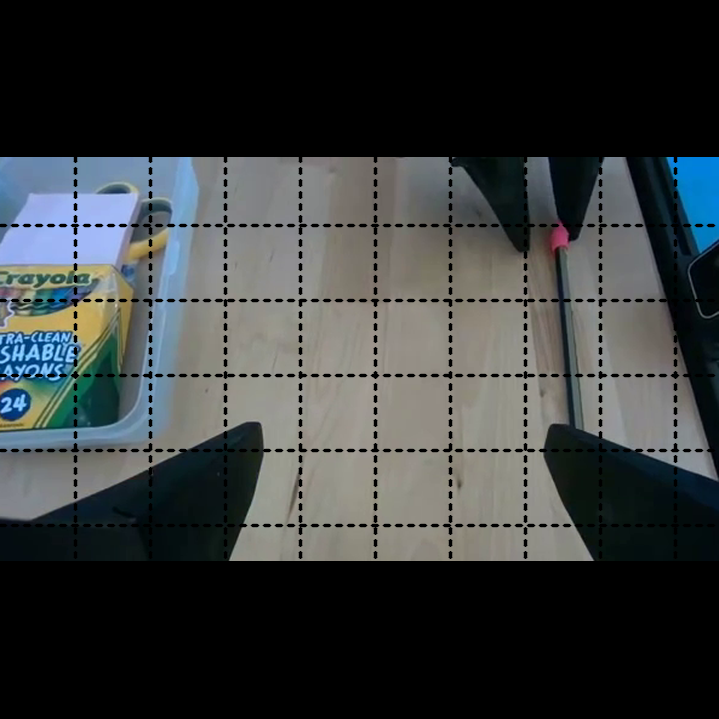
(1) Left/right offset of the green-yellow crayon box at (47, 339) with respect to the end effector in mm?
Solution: left 181 mm
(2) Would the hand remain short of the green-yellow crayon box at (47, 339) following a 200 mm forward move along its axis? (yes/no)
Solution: no
